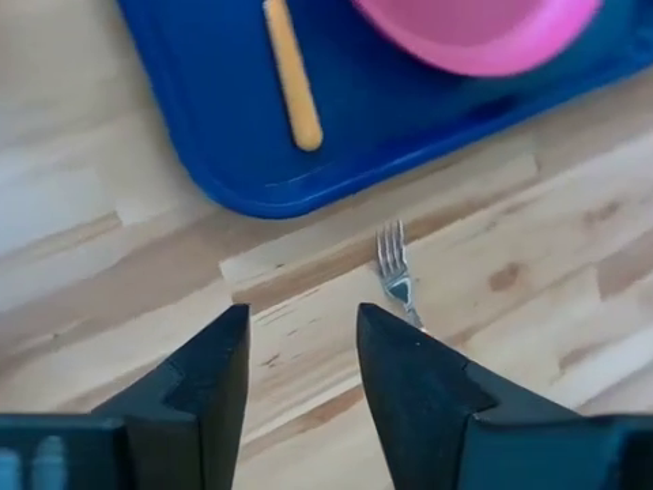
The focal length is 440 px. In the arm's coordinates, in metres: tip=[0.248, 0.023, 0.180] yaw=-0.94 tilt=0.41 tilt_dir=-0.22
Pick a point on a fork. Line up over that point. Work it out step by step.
Fork: at (396, 281)
Where the gripper would land: (194, 254)
Gap right in the picture ≈ 0.155 m
Gap up in the picture ≈ -0.025 m
Picture right, in the arm's axes = (cos(yaw), sin(yaw)) = (cos(-0.94), sin(-0.94)) = (0.590, -0.808)
Picture up, in the arm's axes = (-sin(yaw), cos(yaw)) = (0.808, 0.590)
Move = gap right · picture right + gap up · picture up = 0.155 · (0.590, -0.808) + (-0.025) · (0.808, 0.590) = (0.071, -0.140) m
New position = tip + move = (0.248, 0.023) + (0.071, -0.140) = (0.319, -0.117) m
Distance to move = √(0.071² + (-0.140)²) = 0.157 m
Lined up before moving (within 0.02 m)? 0.157 ≥ 0.02, so no
